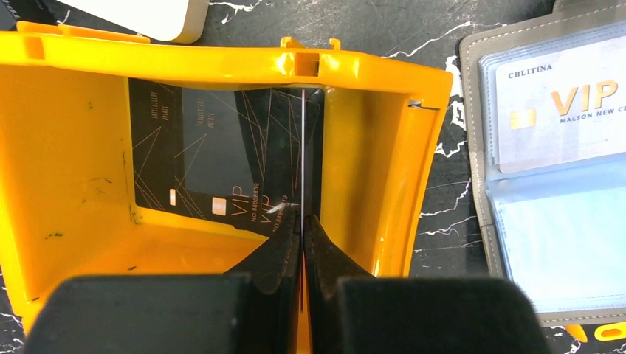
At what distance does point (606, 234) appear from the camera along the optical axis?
6.06 inches

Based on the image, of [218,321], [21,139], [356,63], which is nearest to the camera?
[218,321]

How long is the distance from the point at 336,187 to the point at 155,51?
0.378ft

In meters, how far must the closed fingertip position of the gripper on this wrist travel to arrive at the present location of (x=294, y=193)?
0.036

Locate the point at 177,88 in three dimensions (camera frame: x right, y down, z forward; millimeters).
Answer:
(-71, -50, 173)

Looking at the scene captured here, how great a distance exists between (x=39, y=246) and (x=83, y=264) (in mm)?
26

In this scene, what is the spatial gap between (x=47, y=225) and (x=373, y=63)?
0.155 metres

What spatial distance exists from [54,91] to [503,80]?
201 mm

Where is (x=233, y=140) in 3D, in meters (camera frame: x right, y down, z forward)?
(-0.041, -0.022, 0.178)

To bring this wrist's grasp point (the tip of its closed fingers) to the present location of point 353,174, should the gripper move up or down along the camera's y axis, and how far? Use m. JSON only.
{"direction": "up", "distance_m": 0.021}

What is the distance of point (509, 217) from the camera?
0.163 meters

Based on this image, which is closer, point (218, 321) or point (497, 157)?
point (218, 321)

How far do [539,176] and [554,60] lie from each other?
5.6cm

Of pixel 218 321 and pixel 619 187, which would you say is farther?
pixel 619 187

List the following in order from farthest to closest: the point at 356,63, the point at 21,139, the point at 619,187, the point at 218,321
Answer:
the point at 619,187 → the point at 21,139 → the point at 356,63 → the point at 218,321

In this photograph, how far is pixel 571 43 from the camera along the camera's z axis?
0.456 feet

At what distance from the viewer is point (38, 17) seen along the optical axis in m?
0.166

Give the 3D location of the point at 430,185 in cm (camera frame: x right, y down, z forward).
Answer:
(7.0, 0.3, 18.0)

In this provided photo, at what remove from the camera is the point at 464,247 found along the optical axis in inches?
7.48

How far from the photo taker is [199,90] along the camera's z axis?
0.564 ft

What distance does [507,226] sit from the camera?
162mm

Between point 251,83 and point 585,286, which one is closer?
point 251,83

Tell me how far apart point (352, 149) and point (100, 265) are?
14.7cm

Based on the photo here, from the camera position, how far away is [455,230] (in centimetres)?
18.7

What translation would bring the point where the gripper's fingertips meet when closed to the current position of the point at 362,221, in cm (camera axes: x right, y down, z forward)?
(3.2, 0.5, 2.4)

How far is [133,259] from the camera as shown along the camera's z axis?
6.76 inches

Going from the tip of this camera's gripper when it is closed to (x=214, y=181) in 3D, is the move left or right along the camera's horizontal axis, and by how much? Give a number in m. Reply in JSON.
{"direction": "left", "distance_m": 0.052}
